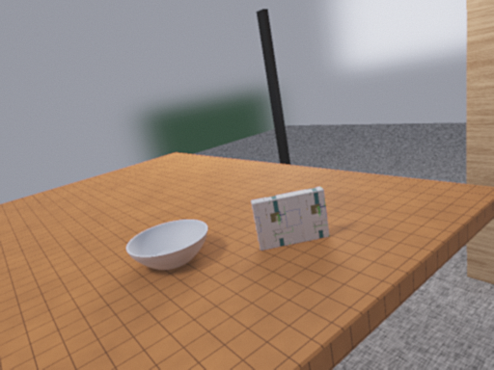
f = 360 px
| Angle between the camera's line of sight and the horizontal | 16 degrees |
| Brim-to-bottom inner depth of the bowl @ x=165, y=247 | 3.0 centimetres |
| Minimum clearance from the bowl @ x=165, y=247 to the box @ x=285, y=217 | 6.3 centimetres |
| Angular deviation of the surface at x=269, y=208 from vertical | 0 degrees |
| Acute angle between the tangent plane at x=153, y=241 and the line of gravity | 38 degrees |
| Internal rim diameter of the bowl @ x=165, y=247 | 10.3 centimetres |
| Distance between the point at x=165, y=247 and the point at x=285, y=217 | 18.0 centimetres |
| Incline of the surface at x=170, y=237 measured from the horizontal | 49 degrees |
